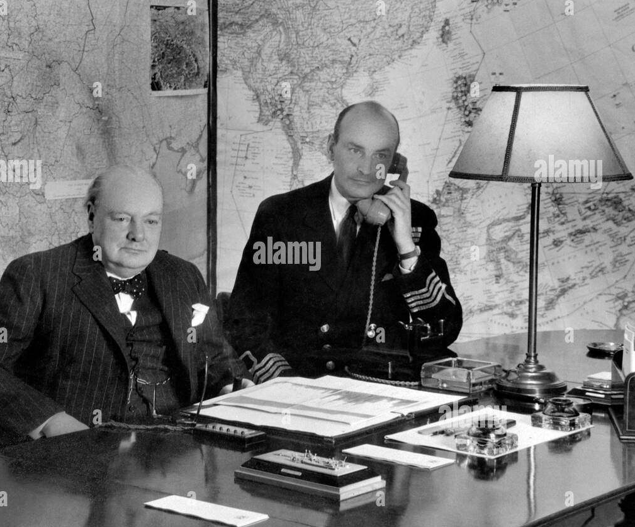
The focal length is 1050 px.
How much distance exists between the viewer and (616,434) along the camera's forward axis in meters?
2.11

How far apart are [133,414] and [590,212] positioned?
2109 millimetres

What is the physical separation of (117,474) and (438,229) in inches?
93.4

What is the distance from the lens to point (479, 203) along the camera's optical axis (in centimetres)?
389

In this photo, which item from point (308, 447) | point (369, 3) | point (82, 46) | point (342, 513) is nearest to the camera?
point (342, 513)

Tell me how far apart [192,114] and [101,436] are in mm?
2061

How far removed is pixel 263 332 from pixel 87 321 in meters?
0.94

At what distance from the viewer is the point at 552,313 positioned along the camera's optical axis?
382 cm

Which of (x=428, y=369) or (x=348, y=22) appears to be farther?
(x=348, y=22)

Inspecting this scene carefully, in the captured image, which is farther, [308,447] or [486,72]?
[486,72]

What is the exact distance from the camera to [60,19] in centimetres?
328

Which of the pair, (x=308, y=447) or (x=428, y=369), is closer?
(x=308, y=447)

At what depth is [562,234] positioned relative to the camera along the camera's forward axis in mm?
3790

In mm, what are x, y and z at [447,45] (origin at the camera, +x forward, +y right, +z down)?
(3881, 475, -801)

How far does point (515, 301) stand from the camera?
3.91 meters

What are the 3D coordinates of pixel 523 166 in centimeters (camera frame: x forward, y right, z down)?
(243, 47, -22)

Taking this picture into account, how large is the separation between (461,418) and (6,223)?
1.64m

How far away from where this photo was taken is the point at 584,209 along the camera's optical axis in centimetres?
377

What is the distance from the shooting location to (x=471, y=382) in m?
2.49

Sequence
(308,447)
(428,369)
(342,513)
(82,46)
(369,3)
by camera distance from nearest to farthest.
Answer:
(342,513)
(308,447)
(428,369)
(82,46)
(369,3)

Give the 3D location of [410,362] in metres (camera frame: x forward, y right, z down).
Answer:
(2.70, 0.24, 0.25)

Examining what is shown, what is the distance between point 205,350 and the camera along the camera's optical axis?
334 centimetres

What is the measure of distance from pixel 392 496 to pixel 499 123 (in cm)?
112
